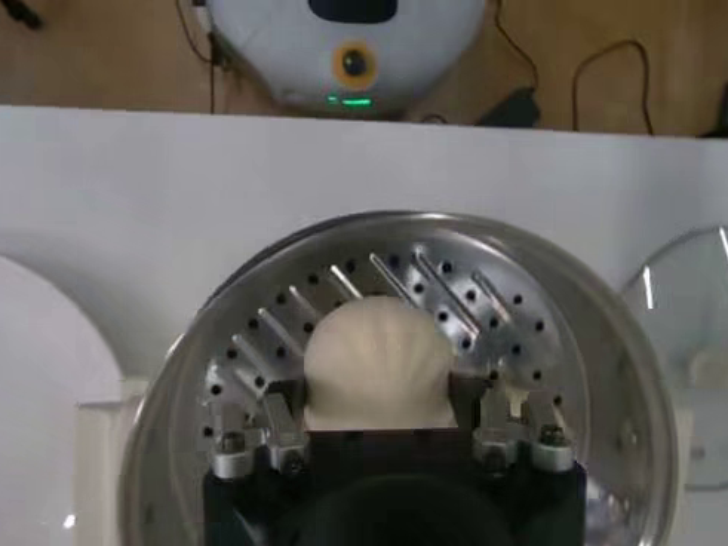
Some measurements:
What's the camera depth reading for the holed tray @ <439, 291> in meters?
0.317 meters
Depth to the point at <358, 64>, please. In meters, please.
0.918 meters
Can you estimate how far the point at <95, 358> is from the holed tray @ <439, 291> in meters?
0.300 meters
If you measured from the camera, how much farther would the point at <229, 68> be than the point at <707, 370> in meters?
0.638 meters
